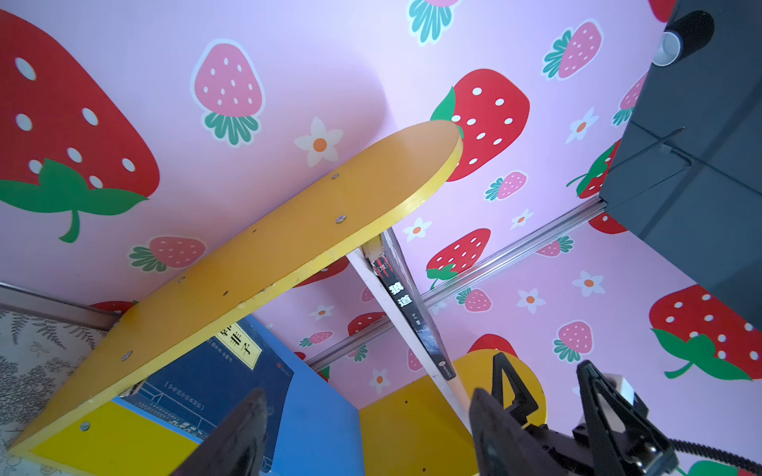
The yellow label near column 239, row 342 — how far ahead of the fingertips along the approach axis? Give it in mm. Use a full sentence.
In the gripper's forward direction, the gap from the tips to the yellow label near column 239, row 342 measures 213 millimeters.
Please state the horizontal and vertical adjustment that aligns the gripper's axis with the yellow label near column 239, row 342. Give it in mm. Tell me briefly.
The gripper should go 174 millimeters left and 180 millimeters down.
